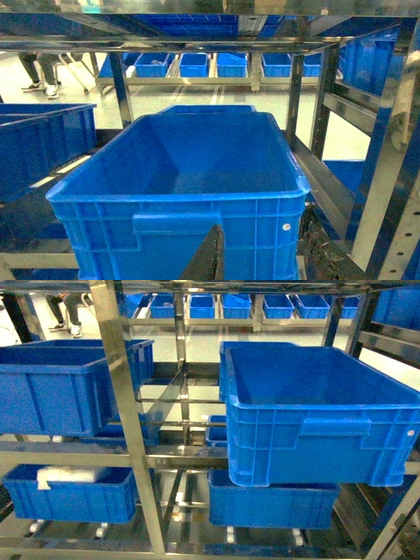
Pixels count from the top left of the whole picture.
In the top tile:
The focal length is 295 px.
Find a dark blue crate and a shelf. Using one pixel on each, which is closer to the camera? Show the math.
Dark blue crate: at (183, 186), depth ≈ 72.2 cm
Shelf: at (380, 186), depth ≈ 44.6 cm
Depths: 44.6 < 72.2
Closer: shelf
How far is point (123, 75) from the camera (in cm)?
107.7
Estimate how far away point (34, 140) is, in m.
0.802
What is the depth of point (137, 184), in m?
0.638
